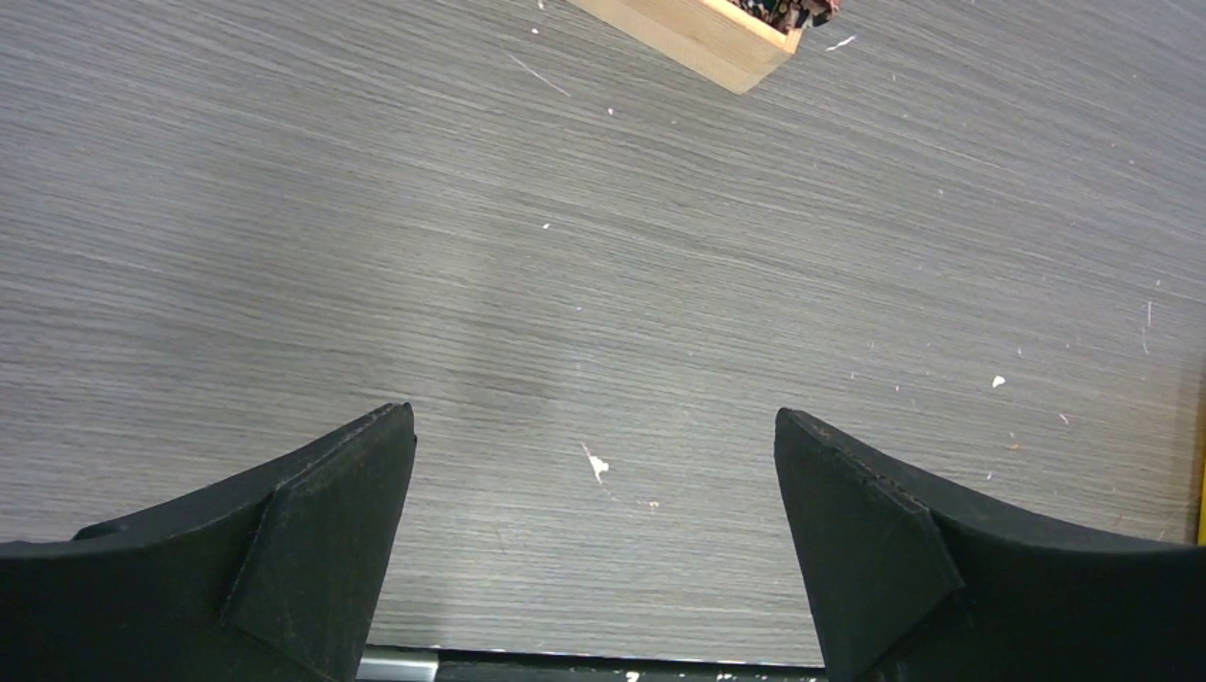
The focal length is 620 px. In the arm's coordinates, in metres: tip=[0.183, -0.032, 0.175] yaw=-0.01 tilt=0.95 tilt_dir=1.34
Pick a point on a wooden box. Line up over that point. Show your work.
Wooden box: at (701, 31)
Where the gripper would land: (498, 394)
Gap right in the image ~ 0.096 m
Gap up in the image ~ 0.183 m
Image right, in the arm's axes = (cos(yaw), sin(yaw)) = (cos(-0.01), sin(-0.01)) = (1.000, -0.010)
Image up, in the arm's axes = (-sin(yaw), cos(yaw)) = (0.010, 1.000)
Move = gap right * image right + gap up * image up = 0.096 * (1.000, -0.010) + 0.183 * (0.010, 1.000) = (0.098, 0.182) m
New position = tip + move = (0.183, -0.032) + (0.098, 0.182) = (0.281, 0.150) m
Distance to move = sqrt(0.098**2 + 0.182**2) = 0.207 m
Lined up to begin with (within 0.02 m)? 0.207 >= 0.02, so no
